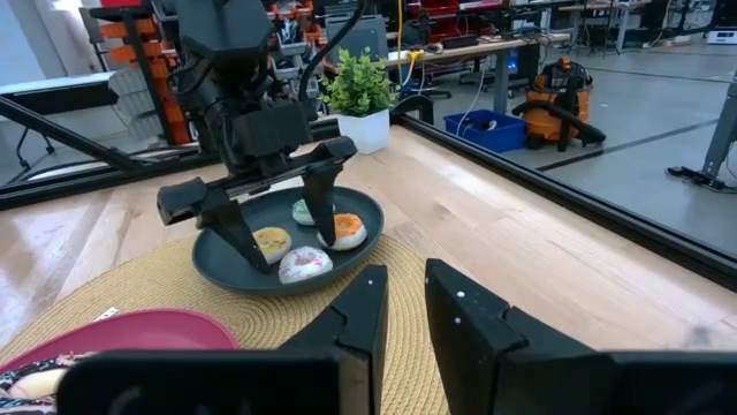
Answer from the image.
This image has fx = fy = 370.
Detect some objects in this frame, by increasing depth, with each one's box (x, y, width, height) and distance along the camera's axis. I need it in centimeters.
- pink plate: [0, 309, 238, 64], 28.7 cm
- donut: [279, 247, 54, 38], 33.8 cm
- round woven placemat: [0, 236, 447, 179], 37.2 cm
- green potted plant: [321, 48, 77, 106], 57.9 cm
- orange vacuum cleaner: [512, 58, 94, 93], 248.3 cm
- blue plastic bin: [443, 110, 83, 43], 264.3 cm

